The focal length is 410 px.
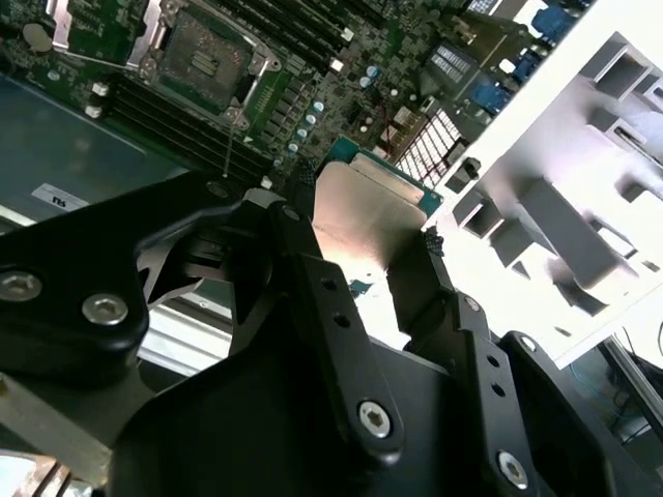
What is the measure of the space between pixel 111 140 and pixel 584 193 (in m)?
0.429

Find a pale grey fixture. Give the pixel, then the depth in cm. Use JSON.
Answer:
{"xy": [580, 198], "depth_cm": 39.1}

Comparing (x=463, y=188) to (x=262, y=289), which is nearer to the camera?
(x=262, y=289)

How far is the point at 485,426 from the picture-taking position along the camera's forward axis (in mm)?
72

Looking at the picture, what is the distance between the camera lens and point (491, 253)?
1.431ft

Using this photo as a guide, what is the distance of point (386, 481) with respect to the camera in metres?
0.060

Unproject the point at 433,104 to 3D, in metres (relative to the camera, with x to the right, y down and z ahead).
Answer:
(0.077, -0.106, 0.304)

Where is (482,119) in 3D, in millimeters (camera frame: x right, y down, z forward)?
(85, -71, 228)

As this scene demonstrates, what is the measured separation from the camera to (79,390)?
61 millimetres

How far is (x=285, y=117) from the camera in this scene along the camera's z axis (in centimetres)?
33.6

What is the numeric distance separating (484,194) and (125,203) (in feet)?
1.192

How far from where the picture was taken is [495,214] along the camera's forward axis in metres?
0.368

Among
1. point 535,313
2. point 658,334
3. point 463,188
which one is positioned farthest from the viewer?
point 658,334

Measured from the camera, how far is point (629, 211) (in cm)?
39.7

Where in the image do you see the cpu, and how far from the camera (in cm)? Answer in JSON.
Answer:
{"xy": [368, 207], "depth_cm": 14.8}

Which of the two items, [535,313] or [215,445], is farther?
[535,313]

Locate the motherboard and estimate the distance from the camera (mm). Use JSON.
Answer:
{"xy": [322, 93], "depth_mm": 329}

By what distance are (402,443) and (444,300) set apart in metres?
0.067

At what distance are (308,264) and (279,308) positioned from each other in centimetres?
1.1

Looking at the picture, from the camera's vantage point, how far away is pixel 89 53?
1.031 feet
